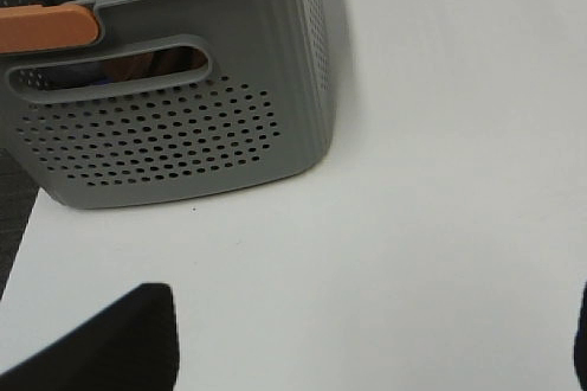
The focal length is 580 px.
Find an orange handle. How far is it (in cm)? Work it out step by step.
Location: (30, 29)
Edges: (46, 7), (50, 48)
Size in pixels = sqrt((50 - 46)^2 + (48 - 7)^2) = 41 px
Physical size ≈ 2.4 cm
Distance = focal length * physical size / size in pixels = 580 * 2.4 / 41 = 34.0 cm
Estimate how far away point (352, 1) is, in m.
0.625
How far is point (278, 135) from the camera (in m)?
0.431
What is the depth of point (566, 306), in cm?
38.1
